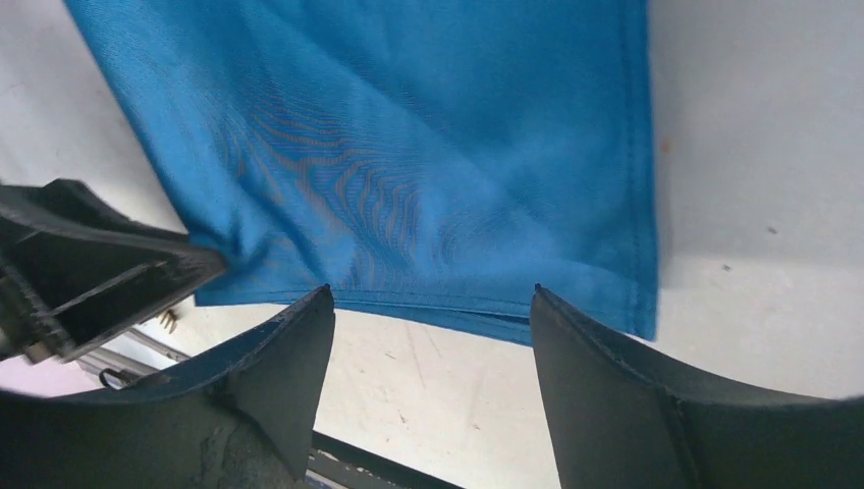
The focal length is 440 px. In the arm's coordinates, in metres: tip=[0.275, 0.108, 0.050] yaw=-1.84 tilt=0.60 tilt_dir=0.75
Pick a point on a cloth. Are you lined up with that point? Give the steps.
Cloth: at (397, 145)
Where the gripper would land if lowered straight down: (476, 243)
Gap right in the picture ~ -0.035 m
Gap up in the picture ~ 0.035 m
Picture right, in the arm's axes = (cos(yaw), sin(yaw)) = (cos(-1.84), sin(-1.84)) = (-0.266, -0.964)
Picture up, in the arm's axes = (-sin(yaw), cos(yaw)) = (0.964, -0.266)
Move = gap right * picture right + gap up * picture up = -0.035 * (-0.266, -0.964) + 0.035 * (0.964, -0.266) = (0.043, 0.024) m
Target = tip + move = (0.275, 0.108) + (0.043, 0.024) = (0.318, 0.132) m
Length of the move = sqrt(0.043**2 + 0.024**2) = 0.049 m
Lined up (within 0.02 m)? 0.049 >= 0.02, so no
